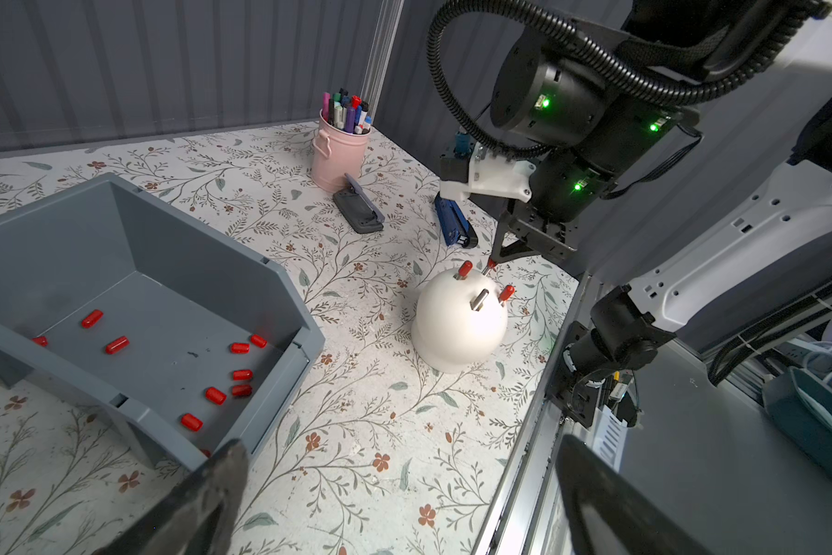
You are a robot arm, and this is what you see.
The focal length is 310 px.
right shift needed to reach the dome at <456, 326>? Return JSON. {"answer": true}
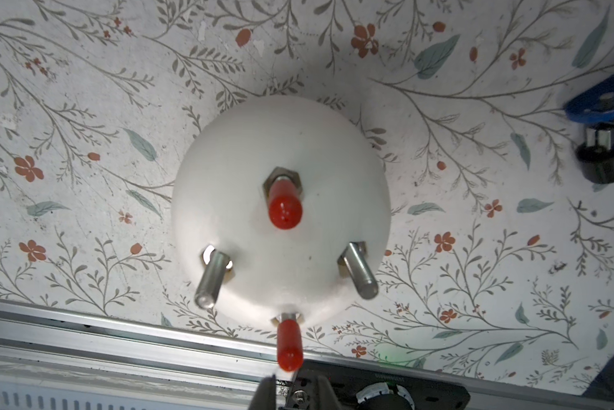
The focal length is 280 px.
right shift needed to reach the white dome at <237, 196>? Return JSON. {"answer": false}
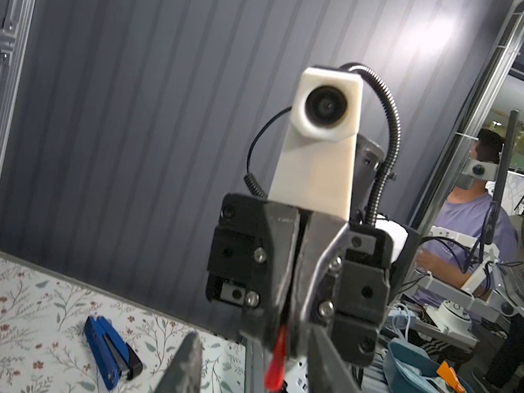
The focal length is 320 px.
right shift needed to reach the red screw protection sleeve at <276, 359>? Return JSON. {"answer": true}
